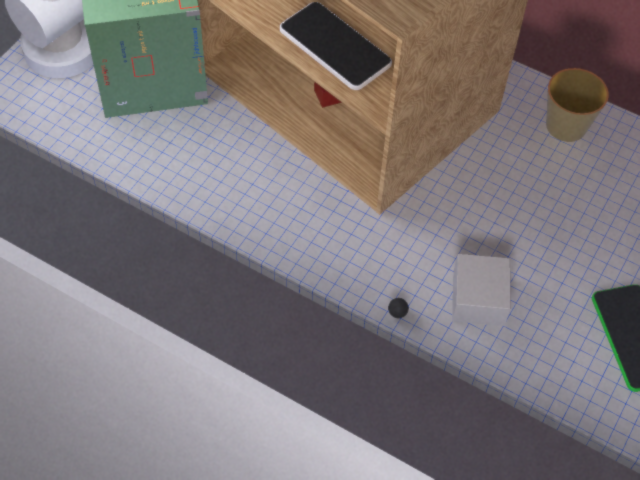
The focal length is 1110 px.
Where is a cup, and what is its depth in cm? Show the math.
Location: (574, 98)
Opposite edges: (550, 132), (591, 72)
Size in pixels = √((591 − 550)² + (132 − 72)²) = 73 px
Physical size ≈ 10.8 cm
Depth = focal length × physical size ÷ size in pixels = 1110 × 10.8 ÷ 73 = 164.2 cm
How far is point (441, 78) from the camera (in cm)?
146.9
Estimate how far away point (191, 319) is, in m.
2.55
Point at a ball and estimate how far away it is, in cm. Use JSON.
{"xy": [398, 308], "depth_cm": 150.4}
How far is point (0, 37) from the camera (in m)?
3.00
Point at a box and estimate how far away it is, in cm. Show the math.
Location: (481, 290)
Opposite edges: (480, 323), (482, 256)
Size in pixels = √((482 − 480)² + (323 − 256)²) = 67 px
Physical size ≈ 9.2 cm
Depth = focal length × physical size ÷ size in pixels = 1110 × 9.2 ÷ 67 = 152.4 cm
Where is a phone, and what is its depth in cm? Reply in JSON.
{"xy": [336, 45], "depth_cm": 152.9}
